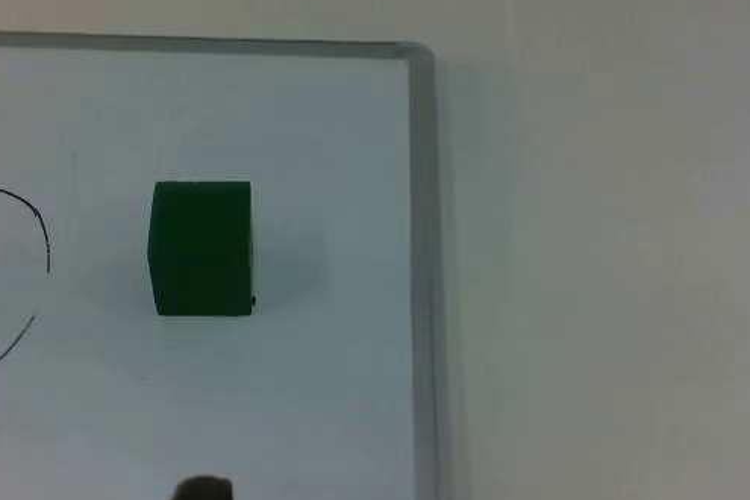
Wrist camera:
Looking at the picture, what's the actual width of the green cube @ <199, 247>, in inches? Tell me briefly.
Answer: The green cube @ <199, 247> has a width of 1.9 in.
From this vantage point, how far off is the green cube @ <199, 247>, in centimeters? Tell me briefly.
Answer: The green cube @ <199, 247> sits 43.1 cm from the camera.
